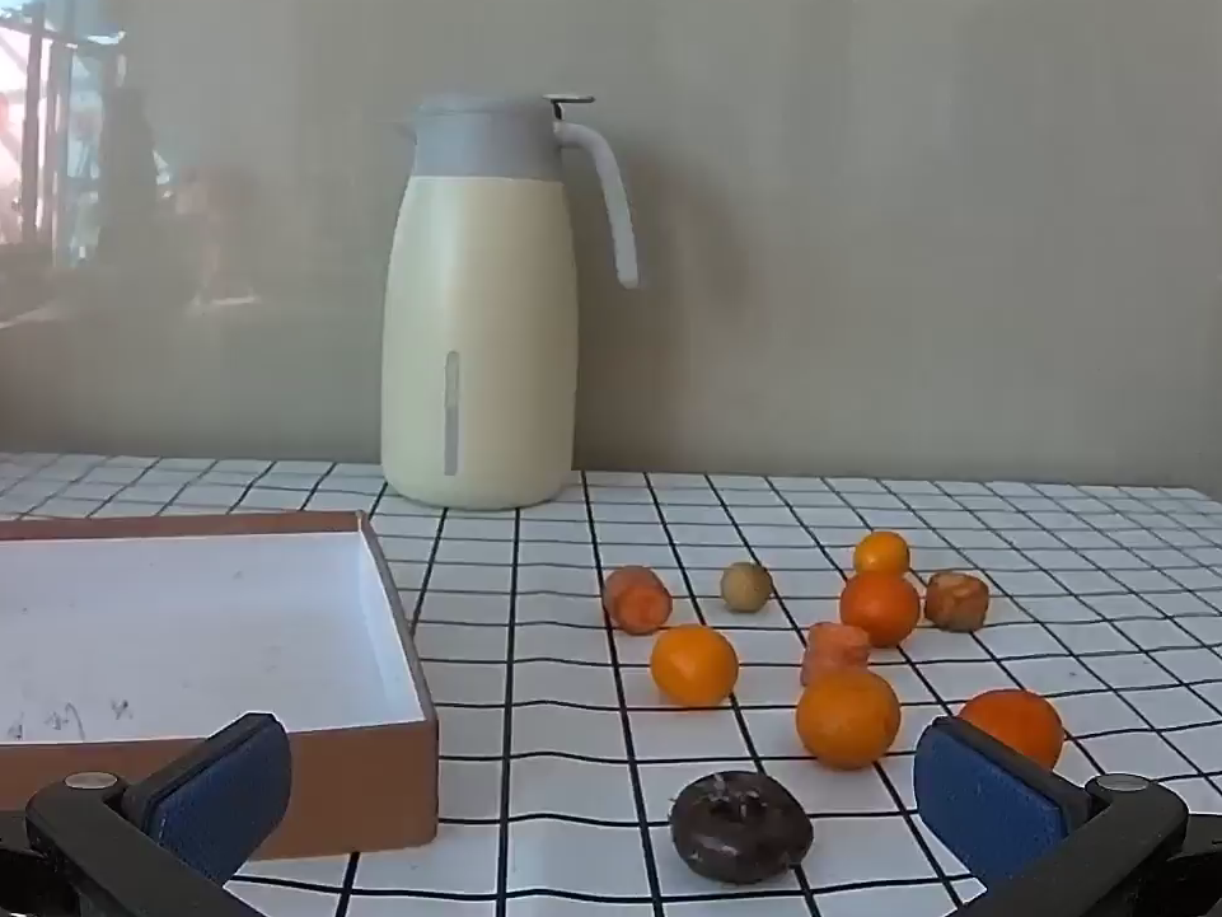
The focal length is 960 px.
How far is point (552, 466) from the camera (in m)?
0.64
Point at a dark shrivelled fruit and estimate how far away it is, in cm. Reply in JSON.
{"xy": [741, 826], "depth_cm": 27.5}
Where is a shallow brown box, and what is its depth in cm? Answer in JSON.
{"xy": [10, 635], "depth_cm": 38.4}
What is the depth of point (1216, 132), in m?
0.71
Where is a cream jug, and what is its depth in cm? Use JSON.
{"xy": [481, 310], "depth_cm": 58.3}
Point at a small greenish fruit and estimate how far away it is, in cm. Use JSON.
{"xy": [748, 586], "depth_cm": 47.7}
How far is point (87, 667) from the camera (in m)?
0.37
